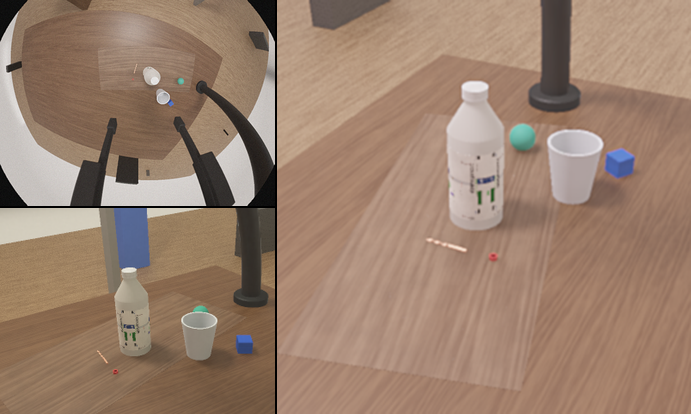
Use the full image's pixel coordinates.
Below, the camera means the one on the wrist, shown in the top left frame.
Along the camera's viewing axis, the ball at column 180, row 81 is 47.5 centimeters out.
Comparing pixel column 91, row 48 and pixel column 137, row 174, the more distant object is pixel column 137, row 174.
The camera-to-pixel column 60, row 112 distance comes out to 62.3 centimeters.
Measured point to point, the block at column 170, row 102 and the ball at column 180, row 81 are 14.6 centimeters apart.
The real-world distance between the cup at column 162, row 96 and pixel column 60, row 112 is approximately 83.9 centimeters.
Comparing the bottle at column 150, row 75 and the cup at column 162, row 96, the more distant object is the cup.
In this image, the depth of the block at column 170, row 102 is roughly 54.9 centimeters.
